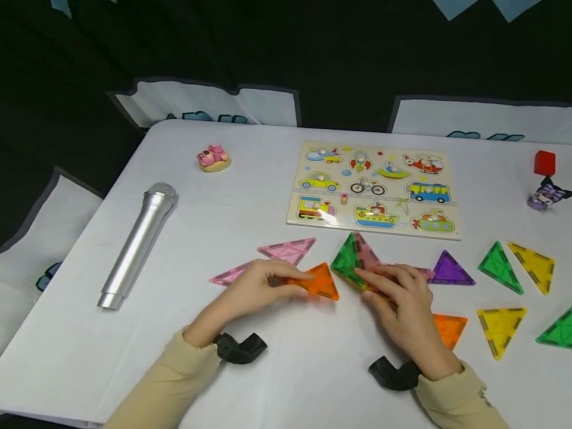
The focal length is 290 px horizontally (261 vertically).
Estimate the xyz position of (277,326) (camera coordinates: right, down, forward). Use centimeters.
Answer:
(-1.1, 17.4, 40.7)

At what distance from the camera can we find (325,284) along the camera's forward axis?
0.390m

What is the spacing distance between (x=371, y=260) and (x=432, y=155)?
305 millimetres

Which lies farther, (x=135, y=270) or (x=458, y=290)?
(x=135, y=270)

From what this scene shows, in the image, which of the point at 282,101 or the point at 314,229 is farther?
the point at 282,101

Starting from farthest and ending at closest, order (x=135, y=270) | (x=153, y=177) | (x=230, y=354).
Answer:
(x=153, y=177), (x=135, y=270), (x=230, y=354)

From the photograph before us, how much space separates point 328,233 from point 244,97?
35.2 cm

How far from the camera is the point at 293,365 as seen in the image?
14.71 inches

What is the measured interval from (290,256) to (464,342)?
10.80 inches

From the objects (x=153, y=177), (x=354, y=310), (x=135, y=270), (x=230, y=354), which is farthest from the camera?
(x=153, y=177)

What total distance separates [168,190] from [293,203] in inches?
8.50

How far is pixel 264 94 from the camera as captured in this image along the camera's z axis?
0.589 meters

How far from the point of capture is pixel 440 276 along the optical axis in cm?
42.5

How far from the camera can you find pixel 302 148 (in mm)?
605

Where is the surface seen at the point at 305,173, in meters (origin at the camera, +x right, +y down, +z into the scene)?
(0.039, -0.089, 0.557)

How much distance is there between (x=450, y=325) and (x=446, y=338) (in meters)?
0.021

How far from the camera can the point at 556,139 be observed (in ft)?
1.825

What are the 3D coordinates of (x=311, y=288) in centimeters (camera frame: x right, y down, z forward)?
(3.4, 11.0, 38.3)

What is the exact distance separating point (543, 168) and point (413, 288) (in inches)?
17.01

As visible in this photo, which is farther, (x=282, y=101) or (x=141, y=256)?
(x=282, y=101)

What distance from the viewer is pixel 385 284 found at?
358 millimetres

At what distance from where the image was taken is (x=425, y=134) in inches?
24.11

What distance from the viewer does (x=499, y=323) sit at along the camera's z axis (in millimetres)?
380
